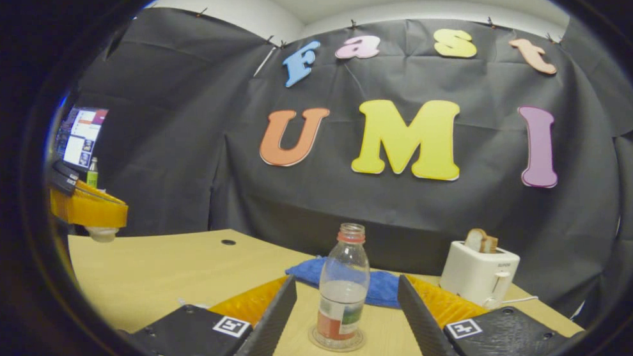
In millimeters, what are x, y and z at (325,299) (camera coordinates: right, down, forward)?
(5, 167, 212)

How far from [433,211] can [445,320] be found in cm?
55.5

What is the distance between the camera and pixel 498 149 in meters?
0.428

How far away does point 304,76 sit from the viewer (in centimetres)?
101.0

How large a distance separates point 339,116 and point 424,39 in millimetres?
619

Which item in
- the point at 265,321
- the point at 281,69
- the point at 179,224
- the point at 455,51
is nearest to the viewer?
the point at 265,321

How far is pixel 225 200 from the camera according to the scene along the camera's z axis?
3.620 feet

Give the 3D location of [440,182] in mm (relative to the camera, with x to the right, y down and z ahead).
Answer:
(368, 12, 536)

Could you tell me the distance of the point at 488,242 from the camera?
33.7cm

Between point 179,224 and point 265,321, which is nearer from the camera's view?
point 265,321

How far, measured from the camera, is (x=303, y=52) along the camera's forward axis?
3.597 ft

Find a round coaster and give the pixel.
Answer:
[338,346]

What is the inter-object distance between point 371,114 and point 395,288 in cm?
65.5

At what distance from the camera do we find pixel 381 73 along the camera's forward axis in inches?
29.11

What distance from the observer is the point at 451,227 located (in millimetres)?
497

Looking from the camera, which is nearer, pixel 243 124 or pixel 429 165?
pixel 429 165

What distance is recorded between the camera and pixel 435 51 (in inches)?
24.41

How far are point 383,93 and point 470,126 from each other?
36.0cm

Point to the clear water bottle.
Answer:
(343, 293)
